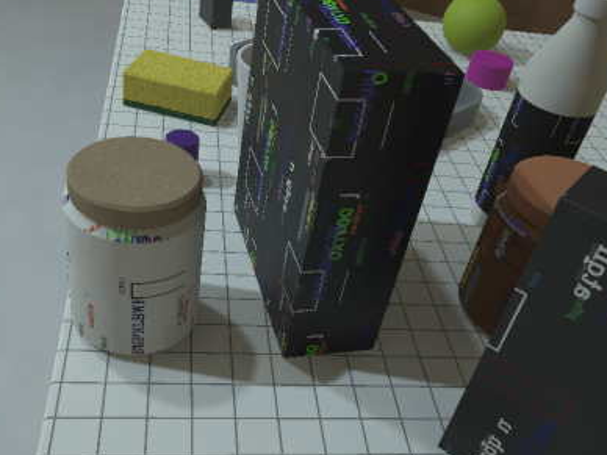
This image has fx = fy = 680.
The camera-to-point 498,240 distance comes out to 44.2 cm.
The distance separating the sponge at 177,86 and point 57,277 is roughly 80.7 cm.
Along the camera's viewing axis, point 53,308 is 124.1 cm out.
